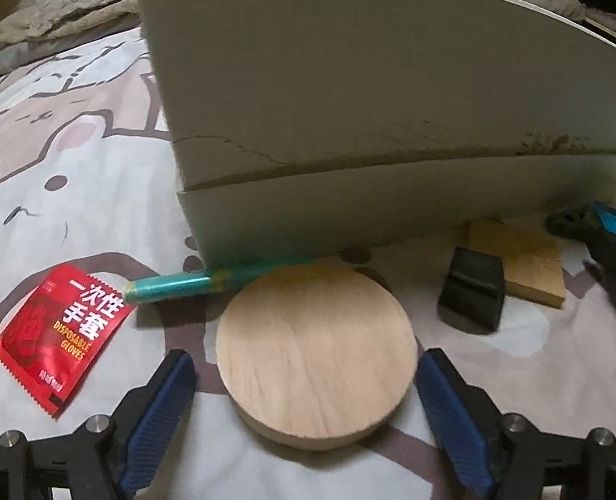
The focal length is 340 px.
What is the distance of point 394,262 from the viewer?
150 mm

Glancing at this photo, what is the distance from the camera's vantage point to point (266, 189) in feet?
0.397

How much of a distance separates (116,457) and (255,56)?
112 millimetres

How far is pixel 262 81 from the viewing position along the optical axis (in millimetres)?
93

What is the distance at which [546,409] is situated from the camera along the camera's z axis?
9.7 centimetres

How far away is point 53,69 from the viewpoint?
0.433 m

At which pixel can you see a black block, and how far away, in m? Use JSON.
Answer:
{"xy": [470, 294], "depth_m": 0.119}

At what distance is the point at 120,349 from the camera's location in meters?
0.120

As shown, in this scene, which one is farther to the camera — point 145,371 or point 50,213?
point 50,213

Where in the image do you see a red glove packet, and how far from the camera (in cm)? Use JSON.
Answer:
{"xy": [62, 327], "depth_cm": 12.1}

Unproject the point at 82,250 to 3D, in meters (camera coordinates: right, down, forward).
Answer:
(-0.123, -0.001, 0.157)

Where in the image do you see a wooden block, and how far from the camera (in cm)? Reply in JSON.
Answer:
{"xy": [522, 261], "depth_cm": 14.2}

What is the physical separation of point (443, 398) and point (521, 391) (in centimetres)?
4.6

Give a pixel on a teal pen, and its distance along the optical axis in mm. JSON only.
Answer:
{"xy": [195, 283], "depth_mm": 134}

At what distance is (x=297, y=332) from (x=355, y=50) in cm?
9.1

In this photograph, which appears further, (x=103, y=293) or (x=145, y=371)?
(x=103, y=293)

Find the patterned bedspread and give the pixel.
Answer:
[1,193]

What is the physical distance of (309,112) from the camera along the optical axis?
10.4cm

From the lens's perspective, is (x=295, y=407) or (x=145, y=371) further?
(x=145, y=371)

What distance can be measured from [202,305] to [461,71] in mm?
137

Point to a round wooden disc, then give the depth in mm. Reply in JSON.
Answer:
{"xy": [316, 355], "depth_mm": 102}

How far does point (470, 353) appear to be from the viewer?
11.7 cm

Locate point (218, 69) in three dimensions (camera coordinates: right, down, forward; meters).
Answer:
(-0.026, -0.053, 0.086)
